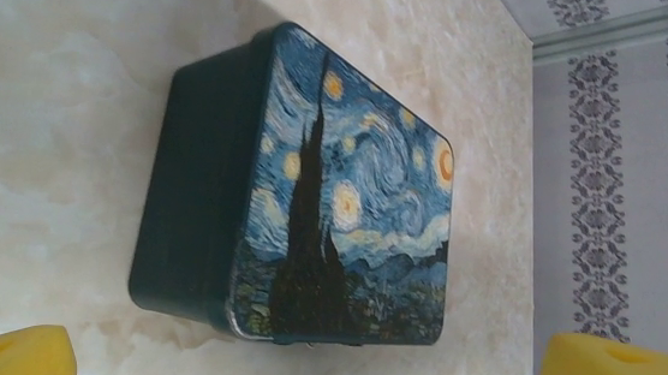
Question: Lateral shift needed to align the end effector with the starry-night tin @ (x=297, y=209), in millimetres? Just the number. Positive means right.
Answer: -4

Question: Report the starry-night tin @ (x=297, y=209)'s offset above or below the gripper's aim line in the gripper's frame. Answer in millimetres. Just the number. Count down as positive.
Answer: 24

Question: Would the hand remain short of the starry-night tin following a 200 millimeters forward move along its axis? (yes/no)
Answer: No.

